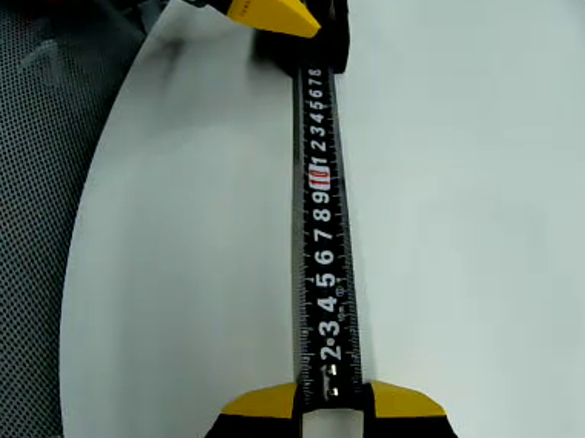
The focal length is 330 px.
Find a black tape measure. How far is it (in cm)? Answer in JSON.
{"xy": [332, 380], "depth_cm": 10.7}
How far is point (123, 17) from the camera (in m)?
0.233
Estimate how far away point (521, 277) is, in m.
0.137
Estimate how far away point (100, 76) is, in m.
0.206
